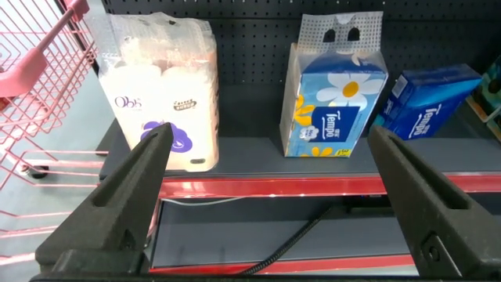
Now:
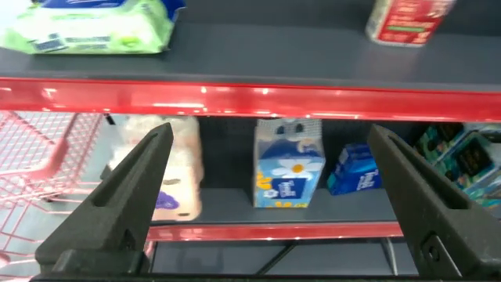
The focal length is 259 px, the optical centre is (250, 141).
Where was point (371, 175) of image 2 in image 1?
[430, 114]
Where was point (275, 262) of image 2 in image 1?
[297, 238]
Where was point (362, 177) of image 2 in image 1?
[420, 116]
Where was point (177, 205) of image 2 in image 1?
[189, 146]
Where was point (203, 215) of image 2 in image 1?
[220, 166]
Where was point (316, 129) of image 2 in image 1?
[375, 37]
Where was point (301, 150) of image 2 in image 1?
[357, 62]
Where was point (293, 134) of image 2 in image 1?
[345, 43]
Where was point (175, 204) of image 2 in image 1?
[187, 143]
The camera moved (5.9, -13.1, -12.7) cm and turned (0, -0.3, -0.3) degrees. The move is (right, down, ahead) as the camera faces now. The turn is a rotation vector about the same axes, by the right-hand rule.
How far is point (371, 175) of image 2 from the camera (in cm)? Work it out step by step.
Match in image 1: (430, 114)
Lens distortion: small
Without the rotation = (430, 114) rotated by (0, 0.3, 0.3) degrees = (432, 115)
Shift in x = 432 − 371 = 61 px
Pixels from centre = 432 − 250 = 182 px
Depth = (focal length × move right − pixels from centre × move ahead) ÷ shift = (259 × 5.9 − 182 × (-12.7)) ÷ 61 = (1528.1 − (-2311.4)) ÷ 61 = 3839.5 ÷ 61 = 62.9 cm
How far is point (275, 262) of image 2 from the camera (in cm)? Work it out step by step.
Match in image 1: (297, 238)
Lens distortion: small
Without the rotation = (297, 238) rotated by (0, 0.3, 0.3) degrees = (298, 238)
Shift in y = 238 − 262 = -24 px
Pixels from centre = 238 − 141 = 97 px
Depth = (focal length × move down − pixels from centre × move ahead) ÷ shift = (259 × (-13.1) − 97 × (-12.7)) ÷ (-24) = (-3392.9 − (-1231.9)) ÷ (-24) = -2161 ÷ (-24) = 90.0 cm
